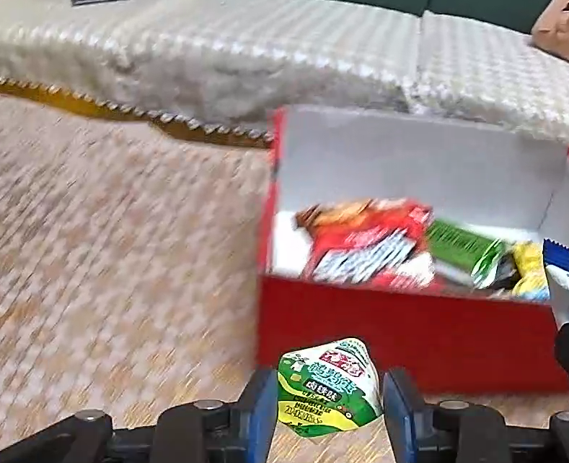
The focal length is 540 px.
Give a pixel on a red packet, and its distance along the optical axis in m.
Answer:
(373, 239), 0.340 m

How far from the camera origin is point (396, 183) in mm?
488

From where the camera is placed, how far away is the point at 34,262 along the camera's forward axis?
0.436 meters

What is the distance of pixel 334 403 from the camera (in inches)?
5.89

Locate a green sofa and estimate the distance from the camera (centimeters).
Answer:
[337,8], 136.4 centimeters

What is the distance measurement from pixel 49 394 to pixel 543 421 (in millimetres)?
349

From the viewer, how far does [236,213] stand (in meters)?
0.508

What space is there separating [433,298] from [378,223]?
78 millimetres

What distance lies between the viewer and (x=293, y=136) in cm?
46.3

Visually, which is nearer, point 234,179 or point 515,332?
point 515,332

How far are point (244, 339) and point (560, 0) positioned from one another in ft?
4.322

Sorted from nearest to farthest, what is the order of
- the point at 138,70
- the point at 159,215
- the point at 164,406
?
1. the point at 164,406
2. the point at 159,215
3. the point at 138,70

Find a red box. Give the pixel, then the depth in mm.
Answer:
(409,340), 313 mm

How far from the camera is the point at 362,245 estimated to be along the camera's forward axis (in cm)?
33.7

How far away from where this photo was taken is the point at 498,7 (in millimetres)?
1375

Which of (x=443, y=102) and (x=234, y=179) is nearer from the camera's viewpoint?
(x=234, y=179)

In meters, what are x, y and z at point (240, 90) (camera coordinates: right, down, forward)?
(-0.092, -0.287, 1.079)

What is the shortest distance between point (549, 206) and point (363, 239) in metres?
0.260

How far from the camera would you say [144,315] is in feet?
1.317

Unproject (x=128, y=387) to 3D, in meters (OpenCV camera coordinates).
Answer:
(-0.108, 0.105, 0.347)
